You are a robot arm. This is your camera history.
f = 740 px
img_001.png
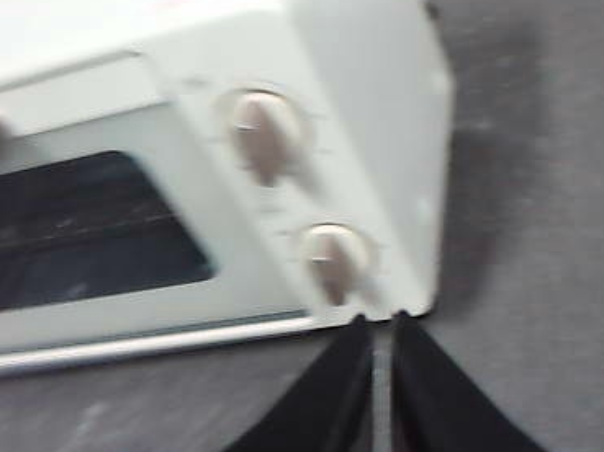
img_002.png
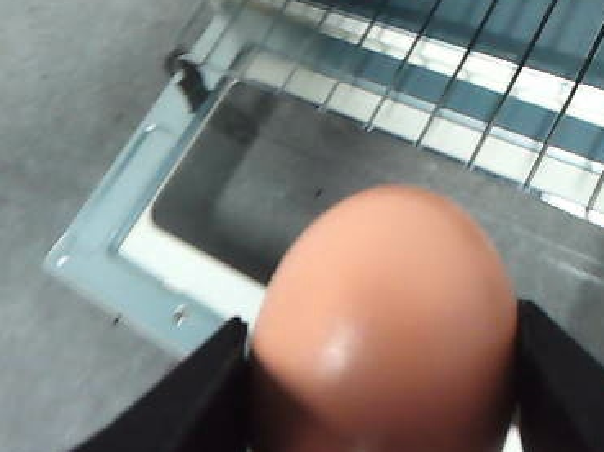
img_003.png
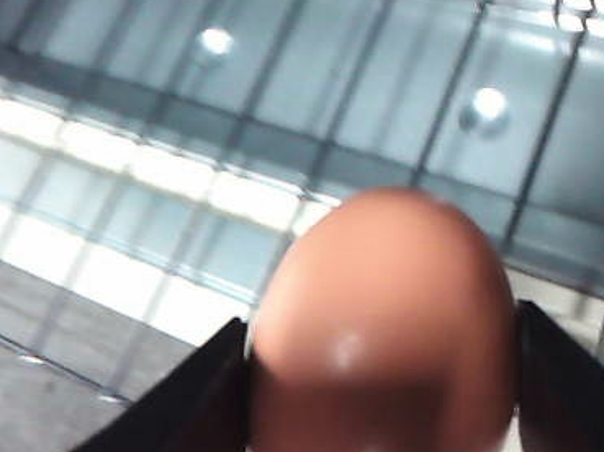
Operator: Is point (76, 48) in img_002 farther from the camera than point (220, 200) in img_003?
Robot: yes
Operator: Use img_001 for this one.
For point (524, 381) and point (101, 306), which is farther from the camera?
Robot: point (101, 306)
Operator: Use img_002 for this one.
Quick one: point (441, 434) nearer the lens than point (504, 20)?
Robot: yes
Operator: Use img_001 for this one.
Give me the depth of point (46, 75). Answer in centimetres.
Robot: 30.8 centimeters
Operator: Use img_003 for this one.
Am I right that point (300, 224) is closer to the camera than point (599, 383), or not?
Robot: no
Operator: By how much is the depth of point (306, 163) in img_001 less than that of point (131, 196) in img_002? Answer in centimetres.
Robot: 11.3 centimeters
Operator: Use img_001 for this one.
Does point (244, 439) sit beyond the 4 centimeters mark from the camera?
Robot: yes
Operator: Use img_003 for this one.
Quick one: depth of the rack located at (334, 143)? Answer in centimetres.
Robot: 22.9 centimeters
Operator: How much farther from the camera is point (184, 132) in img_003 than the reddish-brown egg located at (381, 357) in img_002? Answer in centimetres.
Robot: 12.9 centimeters
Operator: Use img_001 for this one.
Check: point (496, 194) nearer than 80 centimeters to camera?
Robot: yes
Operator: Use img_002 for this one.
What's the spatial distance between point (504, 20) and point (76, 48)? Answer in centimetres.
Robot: 28.2 centimeters
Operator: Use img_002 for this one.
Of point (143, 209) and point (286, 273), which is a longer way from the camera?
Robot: point (143, 209)
